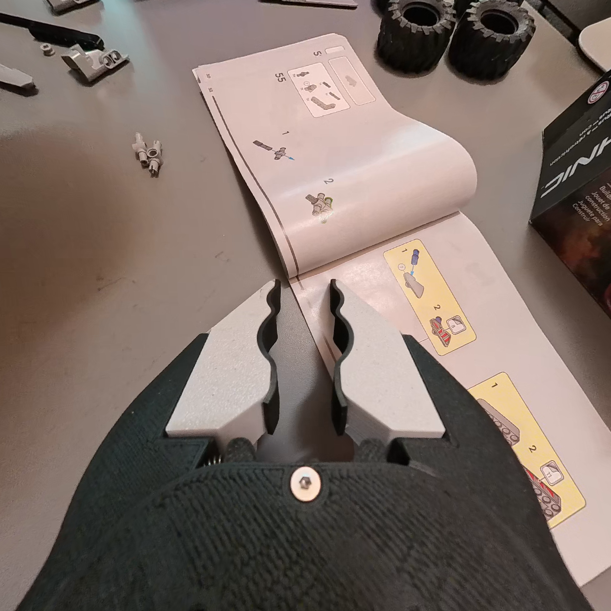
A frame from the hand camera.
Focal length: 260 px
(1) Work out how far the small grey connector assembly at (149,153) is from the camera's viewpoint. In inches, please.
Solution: Roughly 6.8in.
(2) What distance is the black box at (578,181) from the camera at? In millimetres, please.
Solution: Its depth is about 146mm.
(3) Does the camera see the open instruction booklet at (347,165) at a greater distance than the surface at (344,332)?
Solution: Yes
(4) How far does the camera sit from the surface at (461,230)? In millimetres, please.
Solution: 169mm from the camera.
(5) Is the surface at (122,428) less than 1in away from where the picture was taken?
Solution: No
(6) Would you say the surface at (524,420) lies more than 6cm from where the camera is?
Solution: Yes
